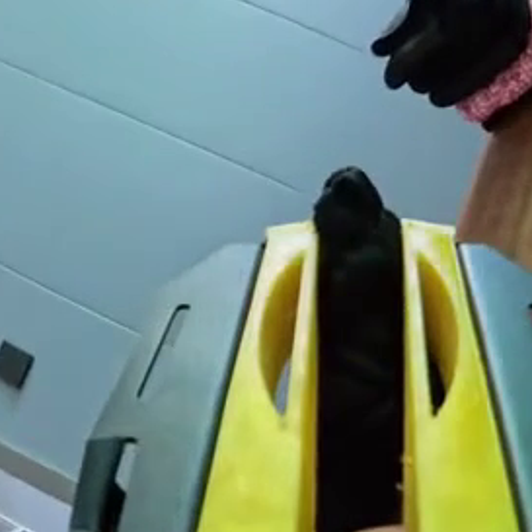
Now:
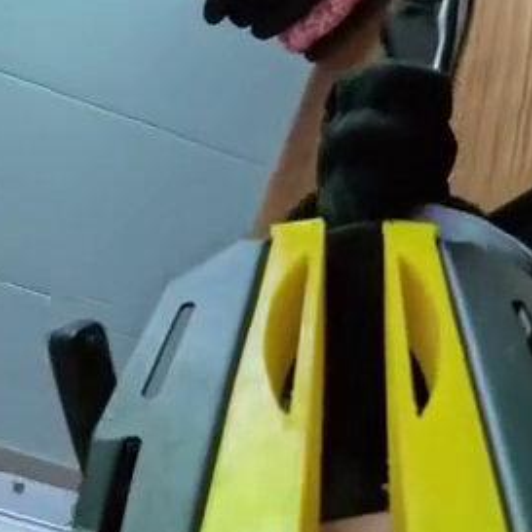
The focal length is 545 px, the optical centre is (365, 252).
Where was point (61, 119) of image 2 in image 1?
[214, 179]
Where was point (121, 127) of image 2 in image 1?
[274, 192]
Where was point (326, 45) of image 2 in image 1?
[507, 115]
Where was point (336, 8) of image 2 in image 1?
[523, 77]
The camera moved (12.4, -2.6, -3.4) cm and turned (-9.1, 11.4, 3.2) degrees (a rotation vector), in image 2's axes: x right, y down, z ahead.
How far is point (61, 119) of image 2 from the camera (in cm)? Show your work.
Same point in image 1: (214, 179)
Lens distortion: too large to triangulate
Depth ≈ 136.6 cm
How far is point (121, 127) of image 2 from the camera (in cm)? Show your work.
Same point in image 1: (274, 192)
Lens distortion: too large to triangulate
Depth ≈ 143.5 cm
